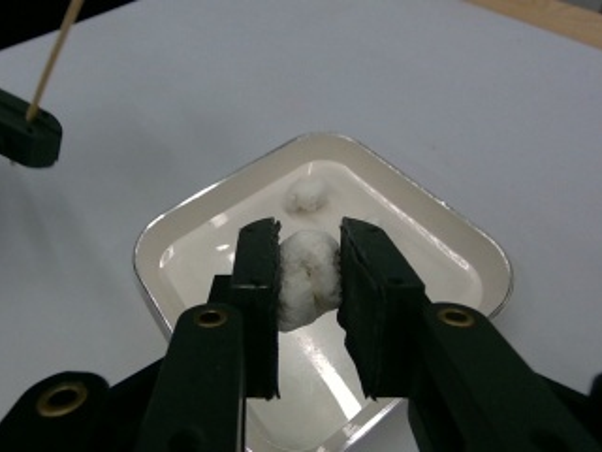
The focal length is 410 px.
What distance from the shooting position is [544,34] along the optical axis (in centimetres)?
34.6

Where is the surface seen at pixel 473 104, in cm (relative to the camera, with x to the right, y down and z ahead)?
(12.1, -8.6, 29.7)

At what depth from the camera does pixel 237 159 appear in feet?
0.912

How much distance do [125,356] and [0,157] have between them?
8.22 inches

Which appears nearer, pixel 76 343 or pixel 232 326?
pixel 232 326

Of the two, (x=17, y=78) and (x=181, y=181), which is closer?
(x=181, y=181)

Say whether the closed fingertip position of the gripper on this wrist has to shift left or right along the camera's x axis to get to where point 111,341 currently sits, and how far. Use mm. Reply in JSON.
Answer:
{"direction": "left", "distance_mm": 97}

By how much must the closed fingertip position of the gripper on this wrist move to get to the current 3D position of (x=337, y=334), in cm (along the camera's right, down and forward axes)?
(1.6, 4.5, 8.3)

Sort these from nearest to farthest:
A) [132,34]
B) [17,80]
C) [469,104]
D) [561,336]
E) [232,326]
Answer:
[232,326] → [561,336] → [469,104] → [17,80] → [132,34]

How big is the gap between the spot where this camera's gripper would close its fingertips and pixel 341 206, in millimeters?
134

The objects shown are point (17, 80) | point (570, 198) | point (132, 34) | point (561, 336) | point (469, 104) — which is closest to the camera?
point (561, 336)

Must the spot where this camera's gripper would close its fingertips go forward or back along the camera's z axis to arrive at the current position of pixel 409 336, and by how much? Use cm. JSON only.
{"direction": "back", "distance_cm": 3.7}

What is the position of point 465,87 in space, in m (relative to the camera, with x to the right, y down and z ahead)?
(0.121, -0.102, 0.310)

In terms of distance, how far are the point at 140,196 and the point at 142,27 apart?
0.244m

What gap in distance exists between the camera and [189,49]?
14.67 inches

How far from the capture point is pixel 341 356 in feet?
0.620

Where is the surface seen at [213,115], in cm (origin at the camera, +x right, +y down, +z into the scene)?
(-6.7, -8.4, 30.9)

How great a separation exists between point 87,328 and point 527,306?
22.0 cm

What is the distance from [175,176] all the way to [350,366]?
0.549 ft

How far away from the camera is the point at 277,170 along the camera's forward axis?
0.258 metres

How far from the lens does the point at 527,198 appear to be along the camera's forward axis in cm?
24.2

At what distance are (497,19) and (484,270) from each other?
0.884 ft

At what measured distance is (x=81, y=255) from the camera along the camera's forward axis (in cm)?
23.5

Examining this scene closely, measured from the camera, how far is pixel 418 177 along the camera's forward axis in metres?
0.258

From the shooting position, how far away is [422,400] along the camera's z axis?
0.229 feet

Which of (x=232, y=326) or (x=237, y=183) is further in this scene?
(x=237, y=183)

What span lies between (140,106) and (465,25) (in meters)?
0.287
